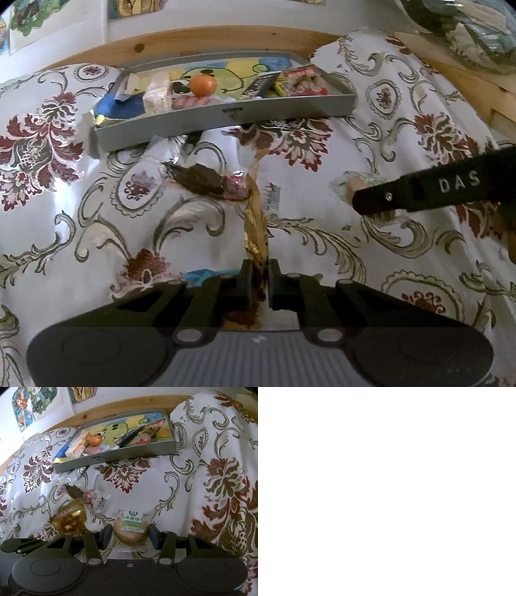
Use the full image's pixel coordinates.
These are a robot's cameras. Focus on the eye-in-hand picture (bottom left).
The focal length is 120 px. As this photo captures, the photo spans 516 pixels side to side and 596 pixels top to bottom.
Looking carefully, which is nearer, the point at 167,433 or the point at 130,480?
the point at 130,480

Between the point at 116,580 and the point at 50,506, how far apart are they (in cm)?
30.5

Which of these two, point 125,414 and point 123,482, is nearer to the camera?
point 123,482

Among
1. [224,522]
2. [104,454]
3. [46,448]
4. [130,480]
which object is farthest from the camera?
[46,448]

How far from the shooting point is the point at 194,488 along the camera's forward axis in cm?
17.6

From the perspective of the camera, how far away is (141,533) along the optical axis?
0.130m

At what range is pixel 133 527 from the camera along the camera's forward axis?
0.135 metres

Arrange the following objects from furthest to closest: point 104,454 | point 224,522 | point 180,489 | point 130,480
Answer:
1. point 104,454
2. point 130,480
3. point 180,489
4. point 224,522

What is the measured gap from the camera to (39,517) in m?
0.274

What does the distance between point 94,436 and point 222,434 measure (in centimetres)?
31.0

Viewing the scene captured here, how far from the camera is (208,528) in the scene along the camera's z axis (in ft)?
0.433

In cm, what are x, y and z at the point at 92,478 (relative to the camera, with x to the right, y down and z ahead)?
(-8.9, -4.6, 27.2)

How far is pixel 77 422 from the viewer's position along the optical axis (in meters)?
0.425

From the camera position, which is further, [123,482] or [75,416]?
[75,416]

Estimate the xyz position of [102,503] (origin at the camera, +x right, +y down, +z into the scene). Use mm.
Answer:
(-60, 12, 251)

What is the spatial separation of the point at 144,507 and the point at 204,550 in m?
0.166

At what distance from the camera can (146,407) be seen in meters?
0.353

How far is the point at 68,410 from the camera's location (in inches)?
16.90

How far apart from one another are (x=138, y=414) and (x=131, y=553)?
0.453 meters

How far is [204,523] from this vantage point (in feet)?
0.444

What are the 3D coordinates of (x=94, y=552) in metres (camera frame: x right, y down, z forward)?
(-0.021, 0.032, 0.064)

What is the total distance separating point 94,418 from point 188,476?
0.440 meters

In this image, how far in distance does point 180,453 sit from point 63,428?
47.7cm
